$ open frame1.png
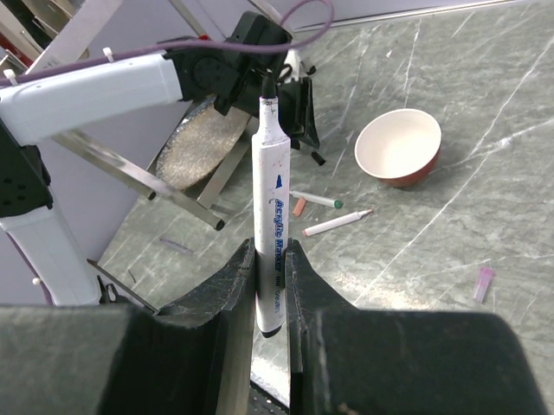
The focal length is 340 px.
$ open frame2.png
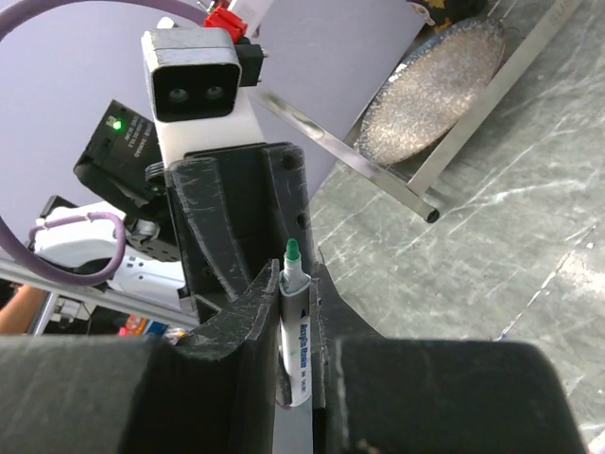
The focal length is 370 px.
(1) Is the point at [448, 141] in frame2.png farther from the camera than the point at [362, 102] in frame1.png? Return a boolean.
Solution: false
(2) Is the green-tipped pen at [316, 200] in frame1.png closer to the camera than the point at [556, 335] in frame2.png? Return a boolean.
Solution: false
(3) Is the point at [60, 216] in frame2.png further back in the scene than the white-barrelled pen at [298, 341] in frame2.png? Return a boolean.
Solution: true
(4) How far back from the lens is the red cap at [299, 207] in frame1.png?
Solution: approximately 57.0 cm
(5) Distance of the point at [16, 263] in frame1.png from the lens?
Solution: approximately 71.7 cm
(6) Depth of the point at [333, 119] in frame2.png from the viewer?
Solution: approximately 79.4 cm
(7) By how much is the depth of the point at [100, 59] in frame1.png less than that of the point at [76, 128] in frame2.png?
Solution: 28.7 cm
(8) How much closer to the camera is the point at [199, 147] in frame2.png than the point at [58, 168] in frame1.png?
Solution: 53.4 cm
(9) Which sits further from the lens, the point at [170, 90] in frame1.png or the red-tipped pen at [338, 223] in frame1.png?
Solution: the red-tipped pen at [338, 223] in frame1.png
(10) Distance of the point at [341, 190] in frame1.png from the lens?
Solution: approximately 55.1 cm
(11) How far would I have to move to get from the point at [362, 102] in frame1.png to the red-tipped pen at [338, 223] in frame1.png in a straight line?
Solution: approximately 24.6 cm
